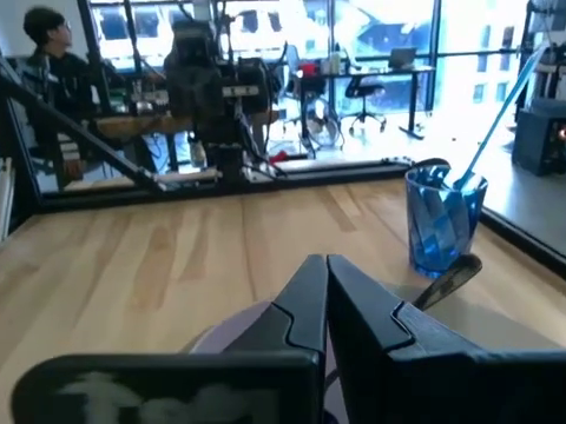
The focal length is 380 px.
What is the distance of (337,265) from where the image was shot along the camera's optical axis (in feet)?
0.325

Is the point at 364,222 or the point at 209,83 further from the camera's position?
the point at 364,222

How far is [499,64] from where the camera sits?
4309mm

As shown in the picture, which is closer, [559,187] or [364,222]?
[364,222]

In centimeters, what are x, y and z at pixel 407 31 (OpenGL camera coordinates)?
(143.2, 207.9, -434.2)

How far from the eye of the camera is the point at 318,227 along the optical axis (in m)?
0.586

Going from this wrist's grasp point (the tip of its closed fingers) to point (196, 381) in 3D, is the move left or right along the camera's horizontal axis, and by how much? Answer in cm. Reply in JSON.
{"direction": "left", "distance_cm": 2.2}

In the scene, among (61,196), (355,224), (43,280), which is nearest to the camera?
(43,280)

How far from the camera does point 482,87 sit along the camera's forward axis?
175.08 inches

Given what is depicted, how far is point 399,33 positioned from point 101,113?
12.306 ft

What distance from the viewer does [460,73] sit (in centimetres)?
444.0

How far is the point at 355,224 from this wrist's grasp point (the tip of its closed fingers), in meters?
0.492

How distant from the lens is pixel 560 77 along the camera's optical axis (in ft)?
10.921

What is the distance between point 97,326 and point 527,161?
3.630 meters

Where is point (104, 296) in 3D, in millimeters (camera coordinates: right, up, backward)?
(-208, -98, -455)

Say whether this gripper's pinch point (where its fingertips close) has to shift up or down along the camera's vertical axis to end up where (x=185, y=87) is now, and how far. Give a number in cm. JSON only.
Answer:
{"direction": "up", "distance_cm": 17.7}

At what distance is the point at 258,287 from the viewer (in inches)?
17.69

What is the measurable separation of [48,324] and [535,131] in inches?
142.41

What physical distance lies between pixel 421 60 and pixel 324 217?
449.3cm

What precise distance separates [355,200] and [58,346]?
0.481 meters

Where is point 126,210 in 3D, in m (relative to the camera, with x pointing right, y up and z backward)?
(-0.280, 0.003, -0.701)

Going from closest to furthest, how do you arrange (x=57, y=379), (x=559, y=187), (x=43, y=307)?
1. (x=57, y=379)
2. (x=43, y=307)
3. (x=559, y=187)

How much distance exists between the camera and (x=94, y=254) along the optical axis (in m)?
0.550

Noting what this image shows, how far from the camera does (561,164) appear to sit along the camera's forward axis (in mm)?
3045

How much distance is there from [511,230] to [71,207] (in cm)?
72.2

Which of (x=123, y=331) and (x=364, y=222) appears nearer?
(x=123, y=331)

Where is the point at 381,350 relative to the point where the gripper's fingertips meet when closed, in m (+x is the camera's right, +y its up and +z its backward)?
(0.003, -0.006, 0.043)
